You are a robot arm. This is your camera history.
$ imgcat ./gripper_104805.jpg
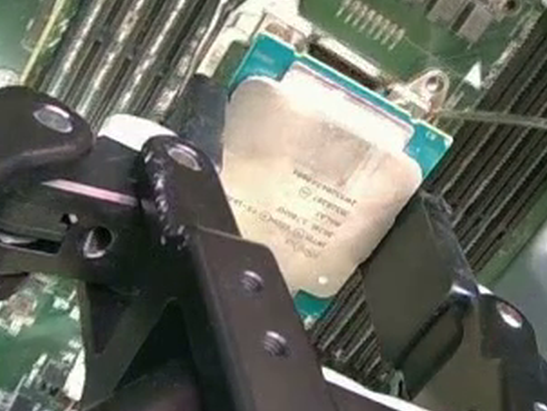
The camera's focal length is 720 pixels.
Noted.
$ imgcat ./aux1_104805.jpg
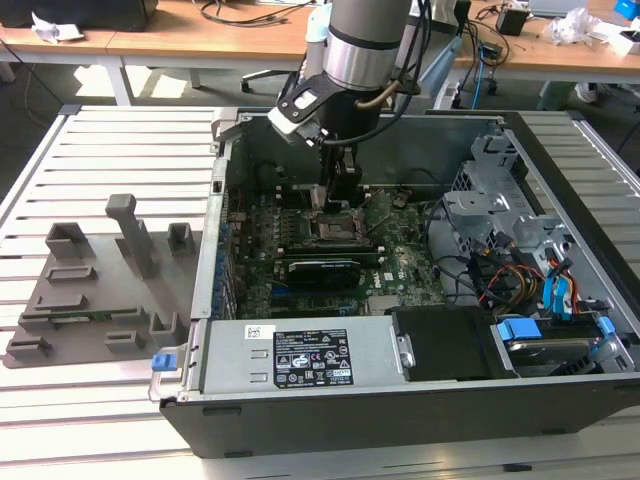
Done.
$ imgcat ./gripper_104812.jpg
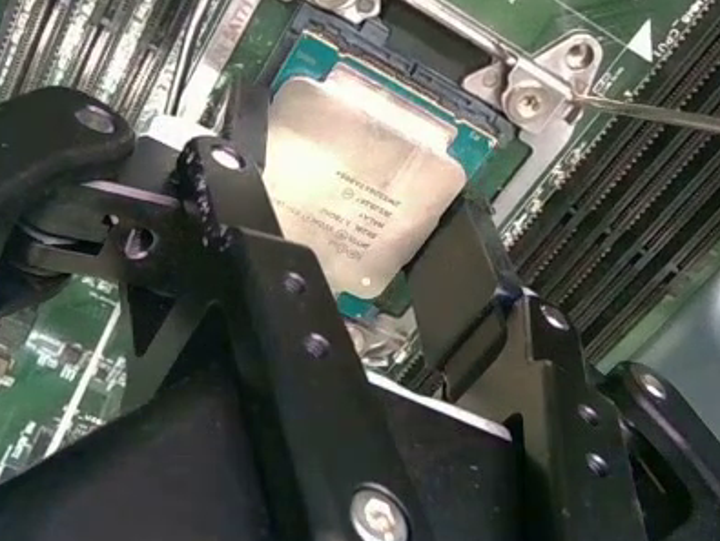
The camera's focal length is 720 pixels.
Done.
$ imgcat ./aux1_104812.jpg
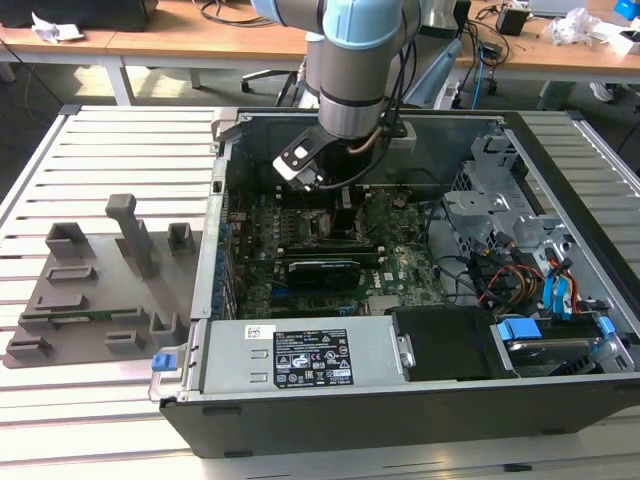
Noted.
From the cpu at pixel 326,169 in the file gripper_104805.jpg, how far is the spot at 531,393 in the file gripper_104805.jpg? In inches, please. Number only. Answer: 2.4
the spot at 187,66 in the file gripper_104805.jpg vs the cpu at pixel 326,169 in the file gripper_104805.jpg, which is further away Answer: spot at 187,66 in the file gripper_104805.jpg
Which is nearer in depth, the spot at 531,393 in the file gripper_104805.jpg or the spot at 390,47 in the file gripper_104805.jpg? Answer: spot at 531,393 in the file gripper_104805.jpg
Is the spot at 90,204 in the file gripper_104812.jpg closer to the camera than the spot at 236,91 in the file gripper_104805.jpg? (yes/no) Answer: Yes.
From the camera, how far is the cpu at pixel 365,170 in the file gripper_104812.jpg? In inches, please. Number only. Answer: 5.6
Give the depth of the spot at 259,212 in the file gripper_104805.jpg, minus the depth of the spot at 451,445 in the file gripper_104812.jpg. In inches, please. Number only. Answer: 2.3
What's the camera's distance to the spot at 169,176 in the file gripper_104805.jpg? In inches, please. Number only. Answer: 4.1
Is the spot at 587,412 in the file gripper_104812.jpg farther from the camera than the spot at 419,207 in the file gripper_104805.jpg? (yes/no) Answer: No.
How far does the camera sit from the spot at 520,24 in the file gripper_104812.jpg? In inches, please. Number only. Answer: 5.7
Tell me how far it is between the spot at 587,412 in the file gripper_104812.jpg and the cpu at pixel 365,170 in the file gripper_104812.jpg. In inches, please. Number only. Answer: 2.5
